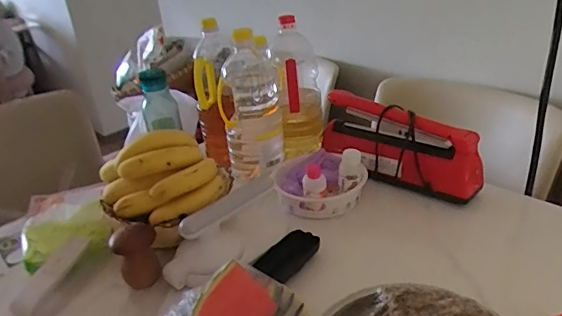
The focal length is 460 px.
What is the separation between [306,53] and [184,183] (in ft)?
1.118

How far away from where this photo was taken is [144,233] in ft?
2.073

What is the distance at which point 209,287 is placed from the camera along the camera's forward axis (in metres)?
0.537

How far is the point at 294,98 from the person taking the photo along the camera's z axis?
837mm

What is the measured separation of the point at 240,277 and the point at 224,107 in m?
0.343

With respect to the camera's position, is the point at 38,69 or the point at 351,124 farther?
the point at 38,69

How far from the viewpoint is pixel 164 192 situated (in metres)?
0.643

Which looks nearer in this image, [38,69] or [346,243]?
[346,243]

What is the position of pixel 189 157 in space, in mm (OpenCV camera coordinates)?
(-138, -1, 690)

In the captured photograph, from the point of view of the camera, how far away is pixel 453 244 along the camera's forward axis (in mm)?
666

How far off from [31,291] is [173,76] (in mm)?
789

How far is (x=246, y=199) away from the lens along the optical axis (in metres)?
0.691

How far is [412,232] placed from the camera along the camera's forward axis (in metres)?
0.693

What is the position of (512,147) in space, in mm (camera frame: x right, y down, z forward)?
(482, -23, 953)

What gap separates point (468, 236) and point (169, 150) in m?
0.459

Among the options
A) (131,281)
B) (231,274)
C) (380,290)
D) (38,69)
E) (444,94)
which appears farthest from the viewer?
(38,69)

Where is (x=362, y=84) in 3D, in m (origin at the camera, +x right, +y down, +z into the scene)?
(0.204, -0.186, 1.150)

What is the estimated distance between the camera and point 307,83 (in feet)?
2.780

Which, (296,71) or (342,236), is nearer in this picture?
(342,236)

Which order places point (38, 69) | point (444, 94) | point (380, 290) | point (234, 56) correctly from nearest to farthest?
1. point (380, 290)
2. point (234, 56)
3. point (444, 94)
4. point (38, 69)

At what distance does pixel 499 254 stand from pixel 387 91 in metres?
0.485

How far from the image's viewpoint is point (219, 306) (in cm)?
52.6

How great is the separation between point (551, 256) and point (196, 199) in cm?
50.9
